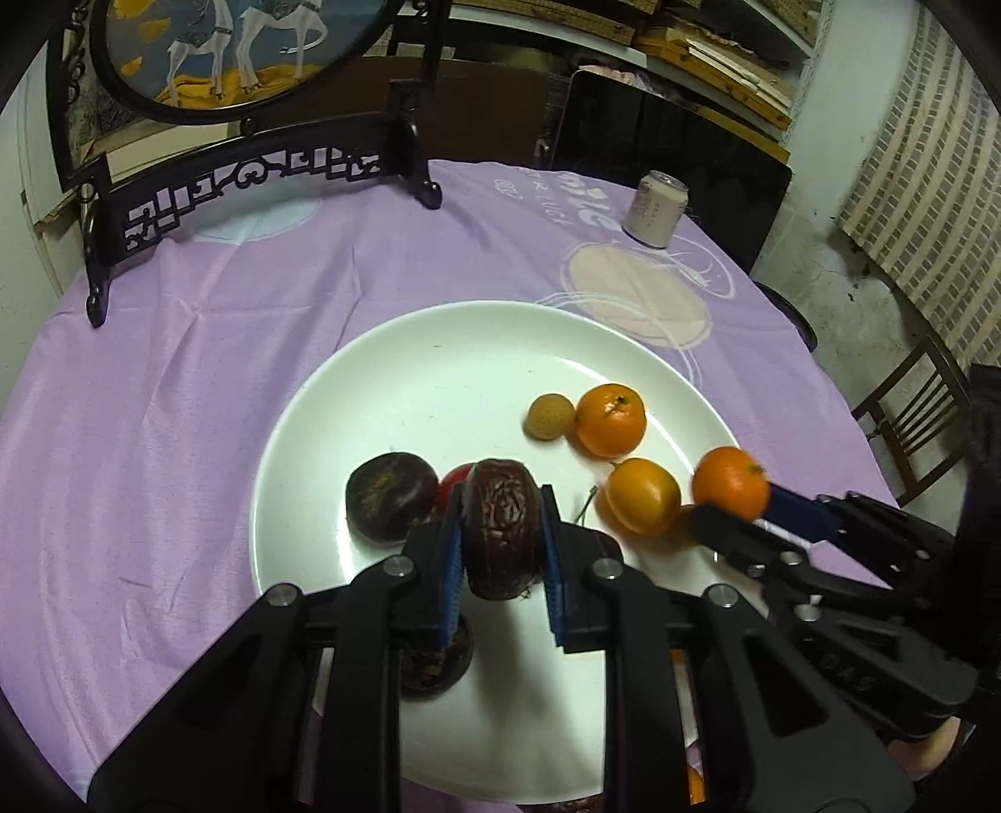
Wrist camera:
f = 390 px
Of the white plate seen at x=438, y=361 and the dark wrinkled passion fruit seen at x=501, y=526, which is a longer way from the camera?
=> The white plate
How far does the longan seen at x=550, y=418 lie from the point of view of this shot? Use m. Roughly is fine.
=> About 0.20 m
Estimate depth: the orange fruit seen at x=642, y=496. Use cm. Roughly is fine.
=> About 17 cm
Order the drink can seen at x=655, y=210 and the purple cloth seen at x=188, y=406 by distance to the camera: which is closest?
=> The purple cloth
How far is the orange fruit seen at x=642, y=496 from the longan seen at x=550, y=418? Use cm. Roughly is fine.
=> About 6 cm
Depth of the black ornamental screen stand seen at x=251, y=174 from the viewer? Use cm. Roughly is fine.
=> About 28 cm
